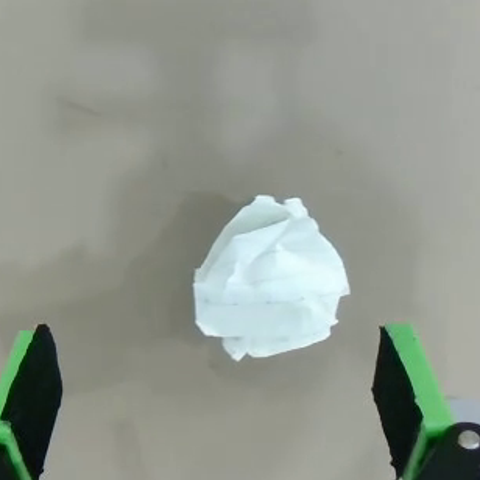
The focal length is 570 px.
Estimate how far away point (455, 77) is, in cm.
19.1
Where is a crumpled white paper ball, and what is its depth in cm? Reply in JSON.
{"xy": [268, 276], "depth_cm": 15.9}
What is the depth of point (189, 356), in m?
0.199
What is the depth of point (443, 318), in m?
0.203
